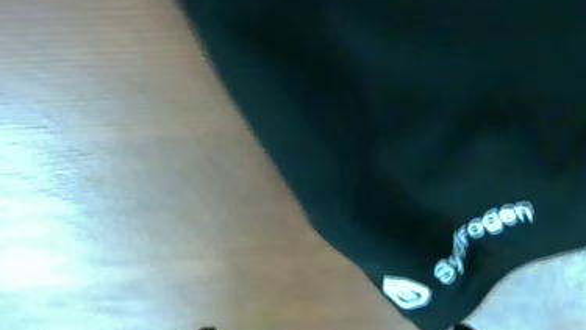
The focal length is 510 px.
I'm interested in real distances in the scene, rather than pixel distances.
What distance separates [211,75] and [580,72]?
141mm

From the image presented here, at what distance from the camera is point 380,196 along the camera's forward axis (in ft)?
0.718

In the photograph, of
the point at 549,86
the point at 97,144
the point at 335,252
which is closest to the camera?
the point at 549,86

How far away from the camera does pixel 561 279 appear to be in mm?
246

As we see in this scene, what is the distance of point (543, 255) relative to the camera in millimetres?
234

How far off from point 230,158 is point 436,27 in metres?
0.097

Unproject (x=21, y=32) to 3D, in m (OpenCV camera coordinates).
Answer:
(-0.096, -0.047, 0.190)

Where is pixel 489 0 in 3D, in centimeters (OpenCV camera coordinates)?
(7.0, -5.8, 17.5)

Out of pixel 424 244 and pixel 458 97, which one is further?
pixel 424 244

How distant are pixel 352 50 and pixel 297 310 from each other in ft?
0.459

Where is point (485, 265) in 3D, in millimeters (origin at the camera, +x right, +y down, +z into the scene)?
(91, 47, 232)

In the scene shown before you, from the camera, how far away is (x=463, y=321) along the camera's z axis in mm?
264

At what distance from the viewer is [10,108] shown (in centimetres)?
20.6

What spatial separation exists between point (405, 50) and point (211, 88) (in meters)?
0.075

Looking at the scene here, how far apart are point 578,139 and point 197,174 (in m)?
0.158

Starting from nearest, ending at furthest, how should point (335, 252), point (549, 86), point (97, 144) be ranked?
point (549, 86), point (97, 144), point (335, 252)

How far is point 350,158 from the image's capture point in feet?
0.691

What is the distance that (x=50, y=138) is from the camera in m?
0.213

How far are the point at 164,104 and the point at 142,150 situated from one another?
0.024 m

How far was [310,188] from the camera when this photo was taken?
218 millimetres

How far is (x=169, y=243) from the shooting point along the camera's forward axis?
0.787 ft

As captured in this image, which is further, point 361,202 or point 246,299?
point 246,299

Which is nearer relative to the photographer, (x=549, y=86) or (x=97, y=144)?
(x=549, y=86)
